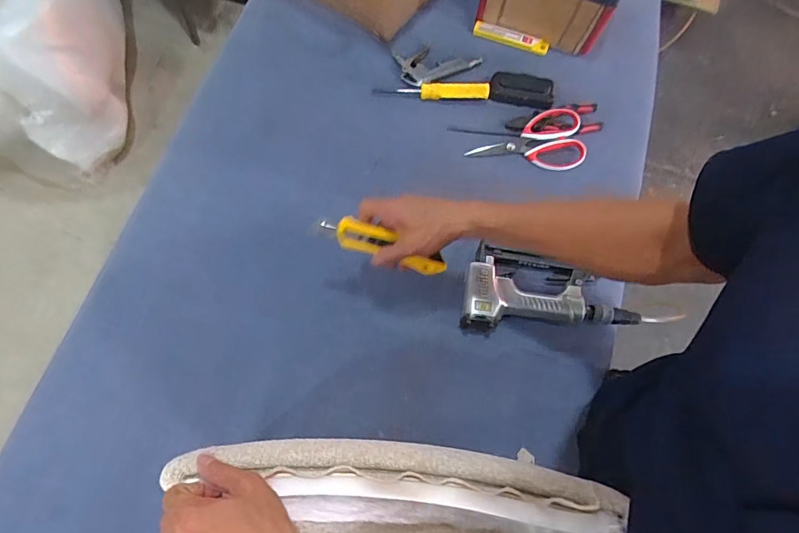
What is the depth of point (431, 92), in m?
0.694
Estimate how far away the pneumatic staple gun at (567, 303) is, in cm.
62.0
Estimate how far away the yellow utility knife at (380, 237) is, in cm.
52.3
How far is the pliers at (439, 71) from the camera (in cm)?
73.4
